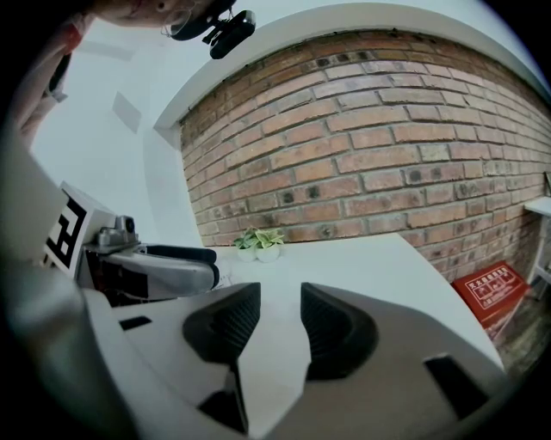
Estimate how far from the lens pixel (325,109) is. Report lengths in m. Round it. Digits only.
0.28

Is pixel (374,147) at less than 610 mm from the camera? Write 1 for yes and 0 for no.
1

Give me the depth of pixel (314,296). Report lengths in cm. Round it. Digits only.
8

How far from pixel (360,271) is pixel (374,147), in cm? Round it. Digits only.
30

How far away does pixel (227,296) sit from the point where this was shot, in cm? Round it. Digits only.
8

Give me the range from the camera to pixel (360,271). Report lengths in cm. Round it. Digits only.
21

